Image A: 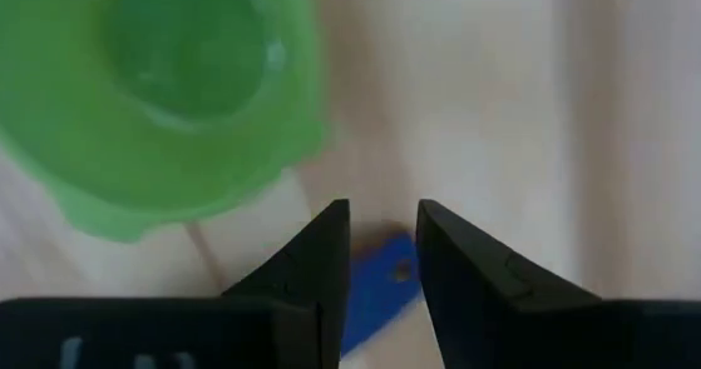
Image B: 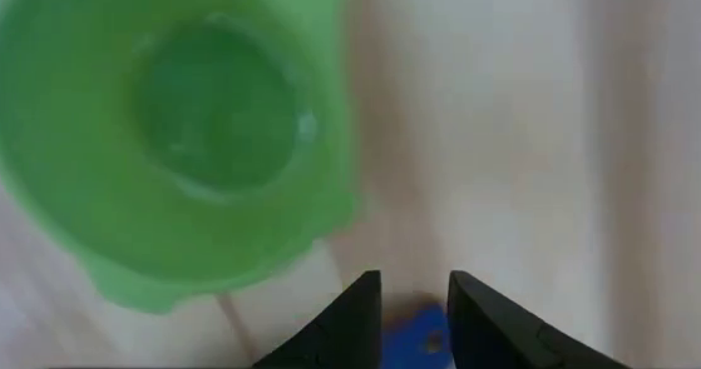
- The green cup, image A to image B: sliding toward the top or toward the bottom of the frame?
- toward the bottom
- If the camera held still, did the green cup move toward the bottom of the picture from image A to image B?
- yes
